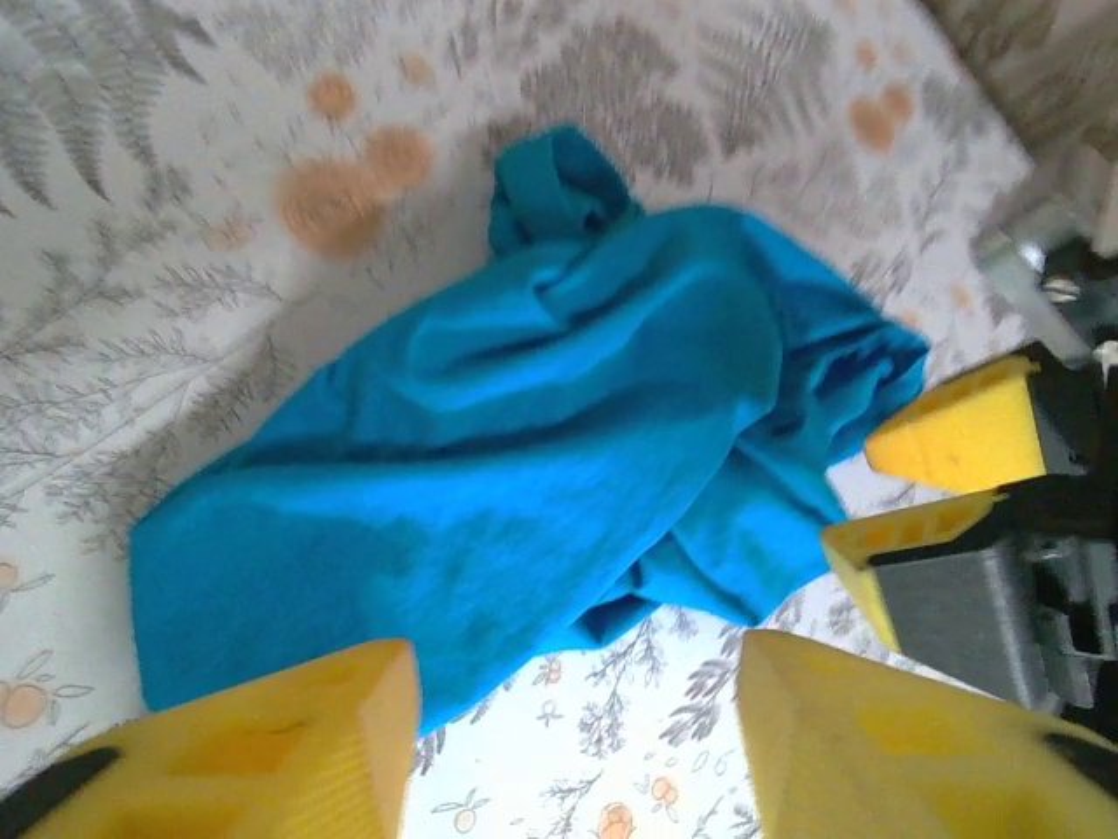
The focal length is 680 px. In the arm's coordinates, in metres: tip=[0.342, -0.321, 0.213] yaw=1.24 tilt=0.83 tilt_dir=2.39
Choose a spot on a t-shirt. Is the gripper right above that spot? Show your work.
T-shirt: at (526, 439)
Where the gripper would land: (376, 642)
Offset right in the image: about 0.033 m
Offset up in the image: about 0.064 m
Image right, in the arm's axes = (cos(yaw), sin(yaw)) = (cos(1.24), sin(1.24)) = (0.325, 0.946)
Image up, in the arm's axes = (-sin(yaw), cos(yaw)) = (-0.946, 0.325)
Move = offset right * image right + offset up * image up = 0.033 * (0.325, 0.946) + 0.064 * (-0.946, 0.325) = (-0.050, 0.052) m
Target = tip + move = (0.342, -0.321) + (-0.050, 0.052) = (0.292, -0.269) m
Distance to move = sqrt((-0.050)^2 + 0.052^2) = 0.072 m
Lined up (within 0.02 m)? 0.072 >= 0.02, so no
